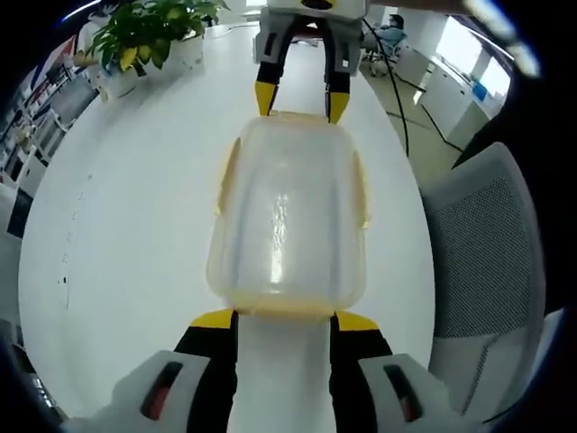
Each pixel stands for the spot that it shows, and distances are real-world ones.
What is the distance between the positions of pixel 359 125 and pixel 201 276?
12.85 inches

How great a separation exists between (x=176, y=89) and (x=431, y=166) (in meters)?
1.944

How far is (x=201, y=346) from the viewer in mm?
65

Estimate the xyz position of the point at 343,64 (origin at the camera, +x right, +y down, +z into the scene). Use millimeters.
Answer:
(55, -150, 127)

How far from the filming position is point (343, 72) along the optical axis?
0.133m

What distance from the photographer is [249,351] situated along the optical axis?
0.506ft

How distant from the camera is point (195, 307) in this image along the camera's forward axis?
0.551 ft

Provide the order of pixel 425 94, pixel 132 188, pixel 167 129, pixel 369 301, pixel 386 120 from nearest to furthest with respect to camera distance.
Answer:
1. pixel 369 301
2. pixel 132 188
3. pixel 167 129
4. pixel 386 120
5. pixel 425 94

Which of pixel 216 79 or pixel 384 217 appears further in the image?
pixel 216 79

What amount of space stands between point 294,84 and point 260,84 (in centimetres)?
24.2

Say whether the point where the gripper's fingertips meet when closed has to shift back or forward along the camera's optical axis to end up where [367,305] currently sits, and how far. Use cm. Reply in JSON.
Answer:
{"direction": "forward", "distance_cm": 5.3}

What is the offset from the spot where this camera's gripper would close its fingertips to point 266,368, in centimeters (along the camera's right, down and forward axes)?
(-1.6, 9.2, 2.4)

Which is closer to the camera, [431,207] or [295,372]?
[295,372]

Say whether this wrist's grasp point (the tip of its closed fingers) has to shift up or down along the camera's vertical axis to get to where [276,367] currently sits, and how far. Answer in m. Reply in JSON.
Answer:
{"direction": "down", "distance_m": 0.091}

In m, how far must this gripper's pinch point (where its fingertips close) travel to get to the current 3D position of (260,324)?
0.067

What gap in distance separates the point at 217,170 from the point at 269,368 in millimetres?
237

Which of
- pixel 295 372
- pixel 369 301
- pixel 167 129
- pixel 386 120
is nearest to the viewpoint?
pixel 295 372

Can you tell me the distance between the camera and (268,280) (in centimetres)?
17.0

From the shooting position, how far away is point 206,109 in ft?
0.929

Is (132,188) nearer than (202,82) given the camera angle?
Yes

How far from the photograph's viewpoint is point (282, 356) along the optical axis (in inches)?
6.06

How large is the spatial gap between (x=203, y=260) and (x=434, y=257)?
31.3cm

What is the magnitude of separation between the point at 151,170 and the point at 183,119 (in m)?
0.119

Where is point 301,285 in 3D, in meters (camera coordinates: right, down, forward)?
(0.015, 0.057, 0.170)

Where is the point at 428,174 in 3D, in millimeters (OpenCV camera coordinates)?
(1273, -433, 1307)

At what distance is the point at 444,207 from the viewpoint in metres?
0.210

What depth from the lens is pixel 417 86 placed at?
202.1 centimetres
